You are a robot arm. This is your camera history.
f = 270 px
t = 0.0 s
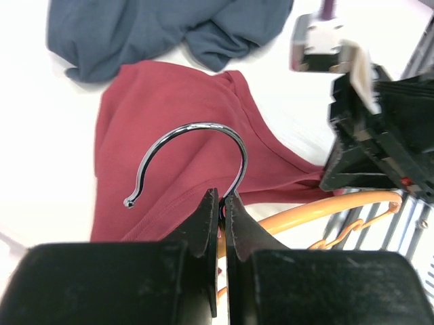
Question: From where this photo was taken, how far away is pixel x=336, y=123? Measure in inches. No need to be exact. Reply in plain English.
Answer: From the look of it, pixel x=336, y=123 is 8 inches from the camera.

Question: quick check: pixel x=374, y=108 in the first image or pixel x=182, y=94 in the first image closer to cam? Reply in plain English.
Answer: Comparing pixel x=374, y=108 in the first image and pixel x=182, y=94 in the first image, the smaller distance from the camera belongs to pixel x=374, y=108 in the first image.

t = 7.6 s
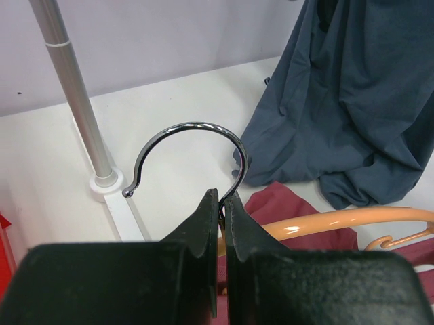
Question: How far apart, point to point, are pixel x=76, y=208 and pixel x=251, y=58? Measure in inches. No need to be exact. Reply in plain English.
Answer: The actual distance between pixel x=76, y=208 and pixel x=251, y=58 is close to 23 inches.

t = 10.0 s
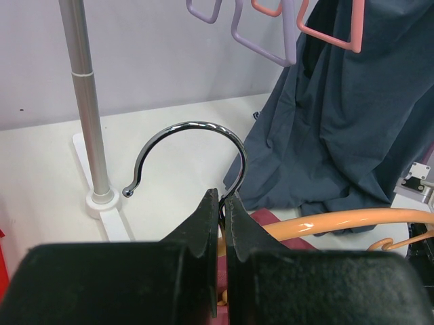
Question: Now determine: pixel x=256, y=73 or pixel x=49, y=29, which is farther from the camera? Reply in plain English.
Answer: In terms of distance to the camera, between pixel x=256, y=73 and pixel x=49, y=29 the larger belongs to pixel x=256, y=73.

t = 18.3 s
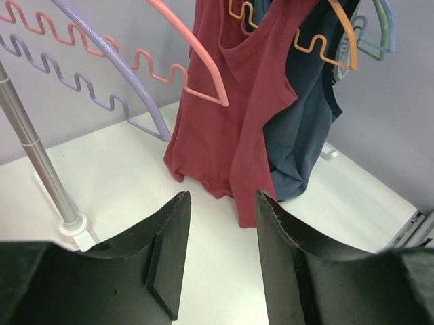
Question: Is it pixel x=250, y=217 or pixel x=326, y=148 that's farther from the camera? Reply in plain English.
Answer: Between pixel x=326, y=148 and pixel x=250, y=217, the one that lies farther from the camera is pixel x=326, y=148.

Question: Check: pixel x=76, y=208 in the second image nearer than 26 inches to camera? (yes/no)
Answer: yes

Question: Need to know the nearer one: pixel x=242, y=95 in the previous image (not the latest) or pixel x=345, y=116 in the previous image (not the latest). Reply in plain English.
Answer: Of pixel x=242, y=95 in the previous image (not the latest) and pixel x=345, y=116 in the previous image (not the latest), the lower depth value goes to pixel x=345, y=116 in the previous image (not the latest).

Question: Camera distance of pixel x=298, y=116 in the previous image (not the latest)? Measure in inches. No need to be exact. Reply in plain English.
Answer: The camera is separated from pixel x=298, y=116 in the previous image (not the latest) by 23 inches.

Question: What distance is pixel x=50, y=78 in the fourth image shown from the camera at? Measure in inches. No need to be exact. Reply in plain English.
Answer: The range from the camera to pixel x=50, y=78 in the fourth image shown is 24 inches.

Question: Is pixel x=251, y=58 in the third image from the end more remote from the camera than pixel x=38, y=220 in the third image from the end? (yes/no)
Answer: yes

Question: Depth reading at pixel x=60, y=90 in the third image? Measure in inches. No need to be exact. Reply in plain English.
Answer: Pixel x=60, y=90 in the third image is at a depth of 23 inches.

